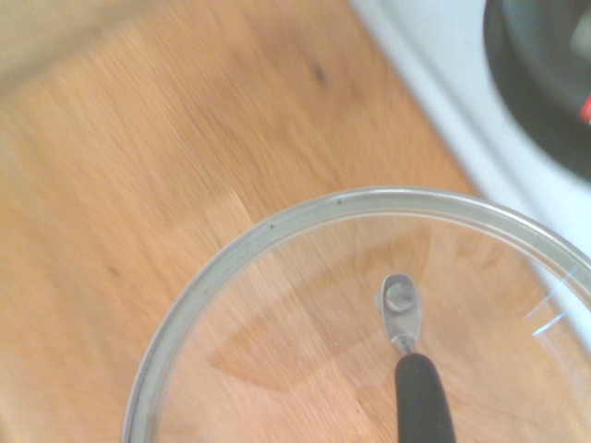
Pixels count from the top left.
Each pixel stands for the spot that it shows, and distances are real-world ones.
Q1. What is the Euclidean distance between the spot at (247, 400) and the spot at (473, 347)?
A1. Close to 0.113 metres.

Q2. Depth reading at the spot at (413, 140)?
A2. Around 0.295 metres.

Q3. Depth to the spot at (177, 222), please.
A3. Estimated at 0.294 metres.

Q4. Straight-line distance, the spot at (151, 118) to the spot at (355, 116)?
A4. Best guess: 0.112 metres.

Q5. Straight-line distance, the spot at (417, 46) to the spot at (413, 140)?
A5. Roughly 0.055 metres.

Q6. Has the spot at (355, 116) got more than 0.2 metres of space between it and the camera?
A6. yes

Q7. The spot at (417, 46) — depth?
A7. That's 0.308 metres.

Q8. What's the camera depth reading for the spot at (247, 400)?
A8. 0.274 metres, roughly.

